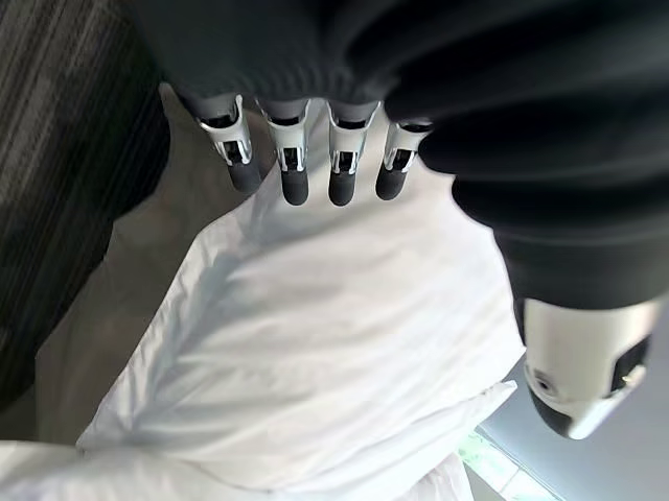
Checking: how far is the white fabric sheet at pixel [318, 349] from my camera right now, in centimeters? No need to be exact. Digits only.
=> 30
